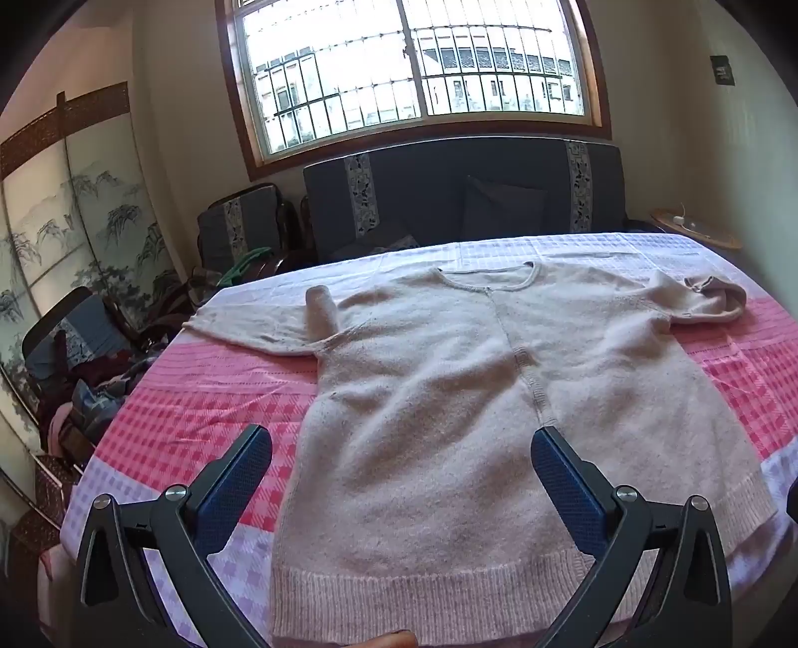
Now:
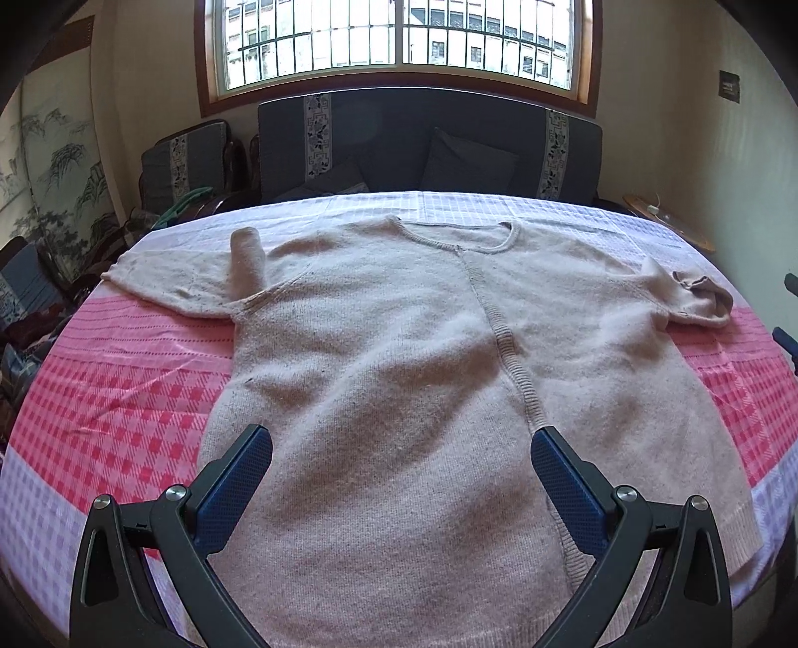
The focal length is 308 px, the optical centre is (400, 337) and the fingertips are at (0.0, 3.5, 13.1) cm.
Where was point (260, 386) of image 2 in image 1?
[342, 398]
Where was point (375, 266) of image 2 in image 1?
[423, 310]
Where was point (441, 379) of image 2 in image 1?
[472, 385]
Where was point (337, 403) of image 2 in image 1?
[398, 405]
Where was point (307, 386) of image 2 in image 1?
[376, 397]
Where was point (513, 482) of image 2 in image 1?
[523, 450]
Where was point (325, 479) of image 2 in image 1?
[390, 455]
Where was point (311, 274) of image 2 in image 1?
[374, 319]
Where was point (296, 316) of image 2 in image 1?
[365, 351]
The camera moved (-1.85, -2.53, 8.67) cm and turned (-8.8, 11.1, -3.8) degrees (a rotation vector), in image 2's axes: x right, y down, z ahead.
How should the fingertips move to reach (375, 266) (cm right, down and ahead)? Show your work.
Match in image 1: (423, 310)
Lens distortion: too large to triangulate
Depth ≈ 32.7 cm
Right of the camera ≈ -2.7 cm
Down from the camera ≈ -7.7 cm
From the fingertips = (right, down, depth) − fingertips = (-2.7, -7.7, 32.7) − (0.0, 3.5, 13.1) = (-2.7, -11.2, 19.6) cm
Would the fingertips close on that exact spot? no
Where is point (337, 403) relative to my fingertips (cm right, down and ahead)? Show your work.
Match in image 1: (398, 405)
Lens distortion: small
Corrected for the turn = (398, 405) rotated by (8.8, -11.1, 3.8) degrees = (335, 355)
Shift in y = 355 − 403 = -48 px
Pixels from centre = 355 − 337 = 18 px
Depth = (focal length × move down − pixels from centre × move ahead) ÷ shift = (308 × (-2.53) − 18 × 8.67) ÷ (-48) = (-779.24 − 156.06) ÷ (-48) = -935.3 ÷ (-48) = 19.5 cm
Right of the camera ≈ -4.1 cm
Down from the camera ≈ 4.3 cm
From the fingertips = (right, down, depth) − fingertips = (-4.1, 4.3, 19.5) − (0.0, 3.5, 13.1) = (-4.1, 0.8, 6.4) cm
Would the fingertips close on that exact spot? no
